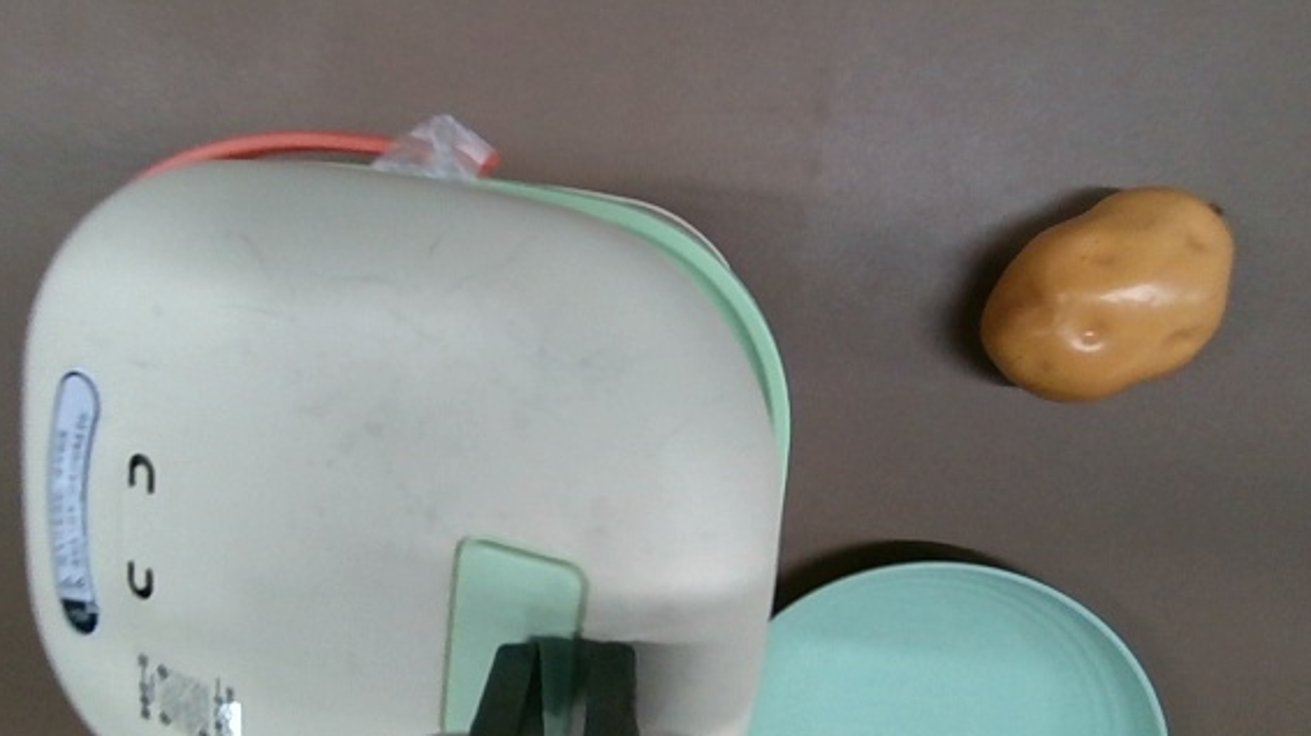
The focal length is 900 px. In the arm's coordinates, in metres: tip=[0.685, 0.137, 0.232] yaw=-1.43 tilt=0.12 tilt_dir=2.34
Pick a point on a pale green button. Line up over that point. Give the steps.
Pale green button: at (515, 614)
Going straight down, the gripper lands at: (572, 671)
Offset right in the image ≈ -0.011 m
Offset up in the image ≈ 0.011 m
Image right, in the arm's axes = (cos(yaw), sin(yaw)) = (cos(-1.43), sin(-1.43)) = (0.140, -0.990)
Image up, in the arm's axes = (-sin(yaw), cos(yaw)) = (0.990, 0.140)
Move = offset right × image right + offset up × image up = -0.011 × (0.140, -0.990) + 0.011 × (0.990, 0.140) = (0.009, 0.012) m
New position = tip + move = (0.685, 0.137) + (0.009, 0.012) = (0.694, 0.149) m
Length of the move = √(0.009² + 0.012²) = 0.015 m
Lined up to begin with (within 0.02 m)? 0.015 < 0.02, so yes
